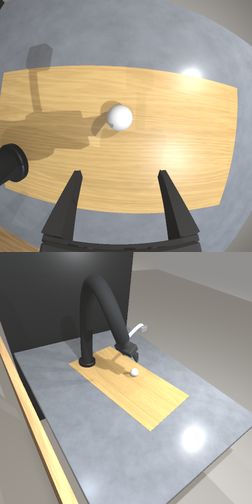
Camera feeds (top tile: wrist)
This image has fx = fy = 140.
Euclidean the ball at (119,118)–pixel (189,8) (millimetres):
1357
depth at the ball at (119,118) (millimetres):
210
nearer the camera, pixel (183,180) or pixel (250,39):
pixel (183,180)
